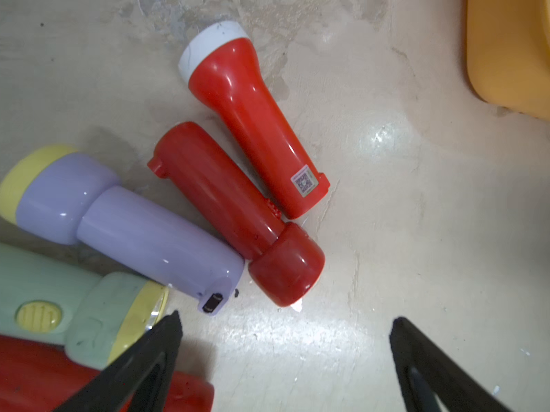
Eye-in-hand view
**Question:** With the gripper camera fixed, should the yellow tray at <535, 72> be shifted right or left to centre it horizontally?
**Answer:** left

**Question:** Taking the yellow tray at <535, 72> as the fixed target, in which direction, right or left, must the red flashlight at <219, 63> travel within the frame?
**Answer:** right

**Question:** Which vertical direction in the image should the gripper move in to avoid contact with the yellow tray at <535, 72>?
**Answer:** down

